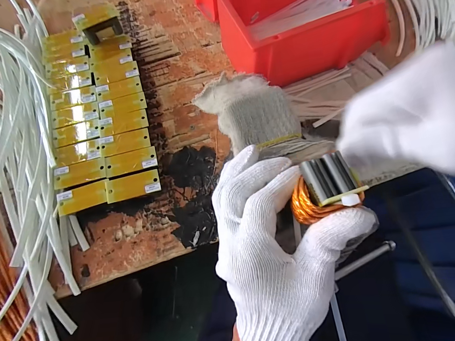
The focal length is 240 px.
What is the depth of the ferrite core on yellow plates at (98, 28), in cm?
40.7
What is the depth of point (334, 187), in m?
0.153
